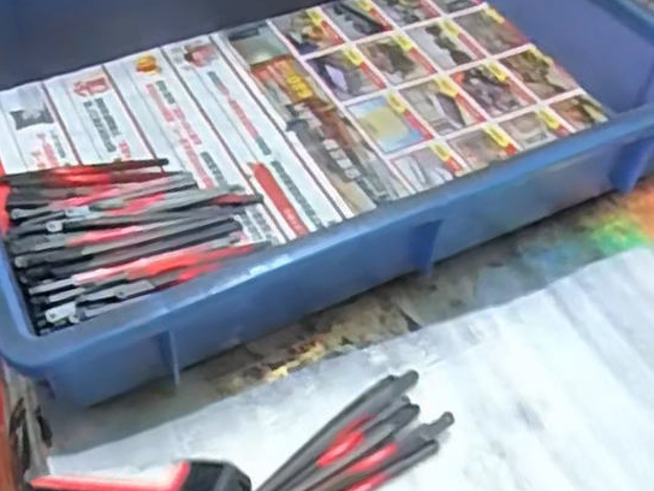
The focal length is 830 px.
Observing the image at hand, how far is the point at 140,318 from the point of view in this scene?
1.184ft

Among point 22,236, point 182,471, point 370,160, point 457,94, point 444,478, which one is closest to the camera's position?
point 182,471

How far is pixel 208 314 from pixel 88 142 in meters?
0.194

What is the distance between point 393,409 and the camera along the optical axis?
0.417 metres

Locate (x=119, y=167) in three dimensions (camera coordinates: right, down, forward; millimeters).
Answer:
(-130, -49, 517)

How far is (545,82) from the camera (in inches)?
23.65

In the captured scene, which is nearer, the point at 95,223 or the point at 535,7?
the point at 95,223

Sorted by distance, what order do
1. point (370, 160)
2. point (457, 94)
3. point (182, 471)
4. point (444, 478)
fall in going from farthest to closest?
point (457, 94)
point (370, 160)
point (444, 478)
point (182, 471)

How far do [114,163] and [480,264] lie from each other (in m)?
0.235

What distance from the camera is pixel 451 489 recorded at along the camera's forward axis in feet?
1.296

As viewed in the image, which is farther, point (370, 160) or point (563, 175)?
point (370, 160)

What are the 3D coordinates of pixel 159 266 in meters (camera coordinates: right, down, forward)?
(-0.087, 0.011, 0.427)

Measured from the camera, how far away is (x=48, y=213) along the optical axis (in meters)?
0.469

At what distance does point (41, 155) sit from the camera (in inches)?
20.57

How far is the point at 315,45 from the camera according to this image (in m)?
0.619

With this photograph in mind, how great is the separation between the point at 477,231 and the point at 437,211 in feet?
0.247

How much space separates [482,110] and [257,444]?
0.293m

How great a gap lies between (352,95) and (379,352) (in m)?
0.212

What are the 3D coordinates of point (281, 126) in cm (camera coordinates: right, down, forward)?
(-3.1, -8.0, 55.8)

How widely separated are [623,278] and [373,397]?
16.4cm

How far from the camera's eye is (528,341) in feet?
1.475

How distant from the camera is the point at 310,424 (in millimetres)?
412

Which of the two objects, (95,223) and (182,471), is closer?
(182,471)
